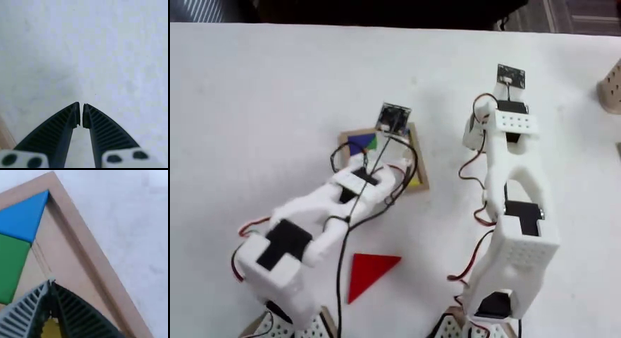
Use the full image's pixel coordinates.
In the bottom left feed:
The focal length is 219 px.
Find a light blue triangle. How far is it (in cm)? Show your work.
Location: (17, 220)
Opposite edges: (10, 206), (25, 240)
Span in the image = sqrt((25 - 10)^2 + (240 - 206)^2) = 37 px
Real span: about 2.4 cm
Distance from the camera = focal length * real span / span in the image = 219 * 2.4 / 37 = 14.2 cm
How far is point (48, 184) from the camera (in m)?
0.144
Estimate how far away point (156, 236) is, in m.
0.148
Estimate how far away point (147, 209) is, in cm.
15.2
